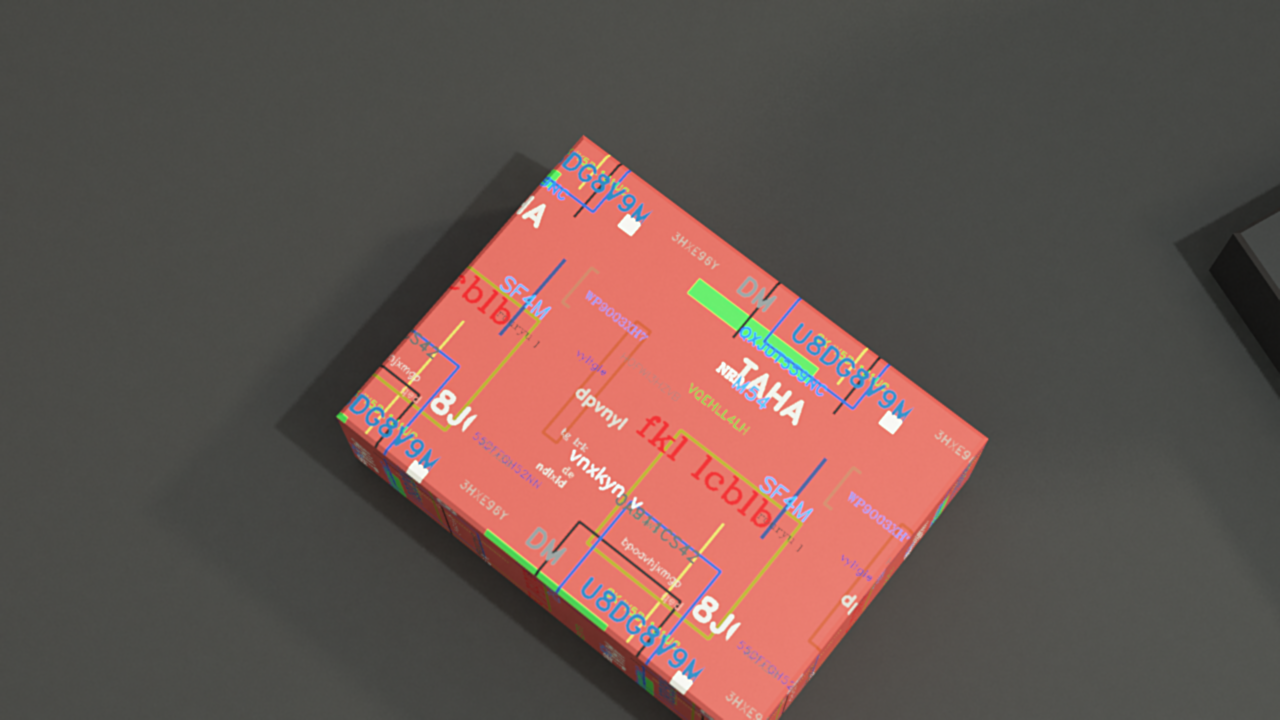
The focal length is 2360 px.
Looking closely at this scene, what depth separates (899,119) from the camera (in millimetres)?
444

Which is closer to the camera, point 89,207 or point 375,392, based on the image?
point 375,392

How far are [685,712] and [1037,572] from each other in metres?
0.069

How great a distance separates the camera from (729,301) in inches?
15.89

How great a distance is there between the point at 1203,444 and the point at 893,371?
0.212ft

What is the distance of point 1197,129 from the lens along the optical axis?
1.452ft

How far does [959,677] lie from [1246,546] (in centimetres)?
5.7

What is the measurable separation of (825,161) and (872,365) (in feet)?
0.184

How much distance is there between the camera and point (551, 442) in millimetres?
397

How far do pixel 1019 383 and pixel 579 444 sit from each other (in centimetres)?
8.6

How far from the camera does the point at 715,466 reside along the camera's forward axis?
0.395 meters

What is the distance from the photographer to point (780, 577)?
0.389 meters

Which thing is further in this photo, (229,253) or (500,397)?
(229,253)

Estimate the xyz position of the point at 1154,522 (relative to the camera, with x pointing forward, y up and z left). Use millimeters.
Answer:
(420, -29, -91)

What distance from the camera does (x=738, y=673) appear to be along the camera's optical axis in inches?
15.14

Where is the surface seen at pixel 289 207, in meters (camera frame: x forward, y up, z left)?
(0.439, 0.028, 0.065)

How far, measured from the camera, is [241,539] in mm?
421

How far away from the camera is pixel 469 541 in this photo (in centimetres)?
41.2

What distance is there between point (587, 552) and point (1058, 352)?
9.9 centimetres

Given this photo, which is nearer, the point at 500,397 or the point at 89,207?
the point at 500,397

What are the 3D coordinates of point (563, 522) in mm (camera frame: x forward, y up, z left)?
(392, -27, 13)
